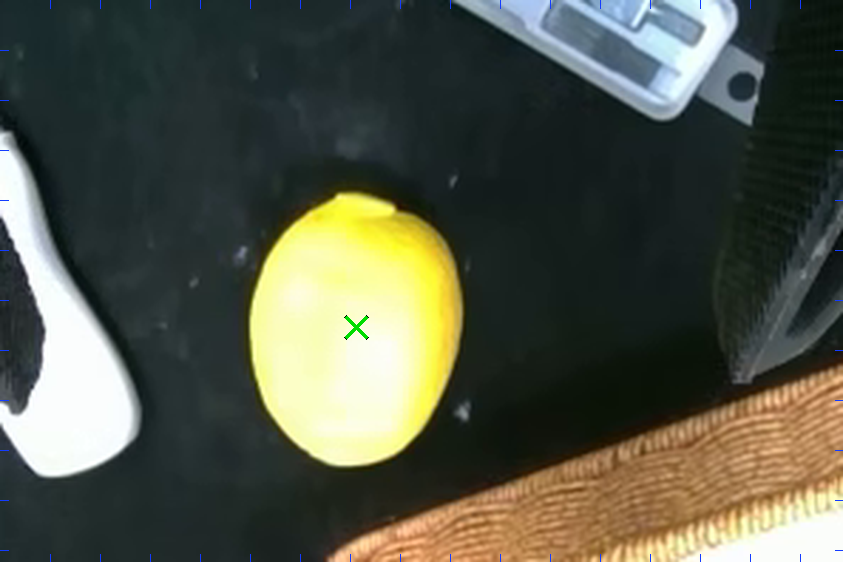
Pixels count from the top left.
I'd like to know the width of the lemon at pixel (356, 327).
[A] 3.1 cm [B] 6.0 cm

B

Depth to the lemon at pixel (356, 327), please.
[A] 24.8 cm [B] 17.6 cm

A

